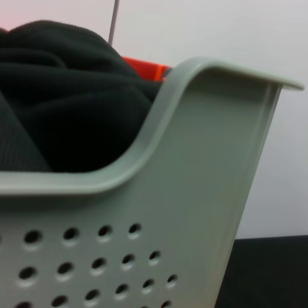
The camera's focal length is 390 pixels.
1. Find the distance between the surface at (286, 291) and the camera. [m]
0.438 metres
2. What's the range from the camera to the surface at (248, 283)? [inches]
17.1 inches
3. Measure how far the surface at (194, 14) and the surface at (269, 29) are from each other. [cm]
9.8 centimetres
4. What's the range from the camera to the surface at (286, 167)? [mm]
508 millimetres
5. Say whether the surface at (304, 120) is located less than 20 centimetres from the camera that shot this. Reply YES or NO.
NO
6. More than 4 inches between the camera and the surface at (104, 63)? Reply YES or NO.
YES
